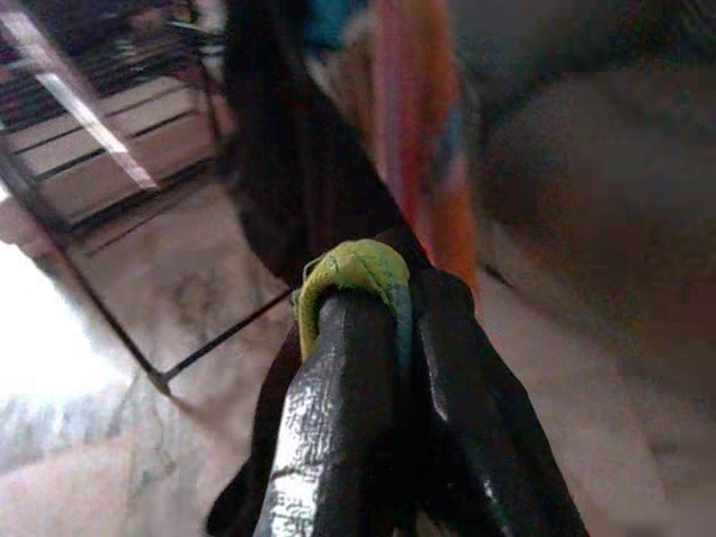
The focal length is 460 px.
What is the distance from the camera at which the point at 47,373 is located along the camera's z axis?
1005 mm

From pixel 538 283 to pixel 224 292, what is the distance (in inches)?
28.57

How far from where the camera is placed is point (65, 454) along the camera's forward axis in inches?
33.51

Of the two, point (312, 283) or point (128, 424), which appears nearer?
point (312, 283)

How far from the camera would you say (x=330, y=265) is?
7.7 centimetres

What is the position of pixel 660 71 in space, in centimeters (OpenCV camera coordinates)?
(53.5, -34.9, 79.8)

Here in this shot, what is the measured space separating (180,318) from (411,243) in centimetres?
108.9

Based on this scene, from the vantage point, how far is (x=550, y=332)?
0.902 meters

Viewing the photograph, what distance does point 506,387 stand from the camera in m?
0.064

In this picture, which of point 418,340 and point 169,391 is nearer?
point 418,340

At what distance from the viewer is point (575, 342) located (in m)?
0.878

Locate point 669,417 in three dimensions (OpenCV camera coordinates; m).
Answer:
(0.540, 0.262, 0.782)

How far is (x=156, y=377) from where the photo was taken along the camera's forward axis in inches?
34.89

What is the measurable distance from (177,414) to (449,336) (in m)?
0.931

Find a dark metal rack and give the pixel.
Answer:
(102, 101)

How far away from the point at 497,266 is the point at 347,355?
2.941 feet

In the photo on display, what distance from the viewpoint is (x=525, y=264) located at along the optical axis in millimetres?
816

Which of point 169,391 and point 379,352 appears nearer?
point 379,352
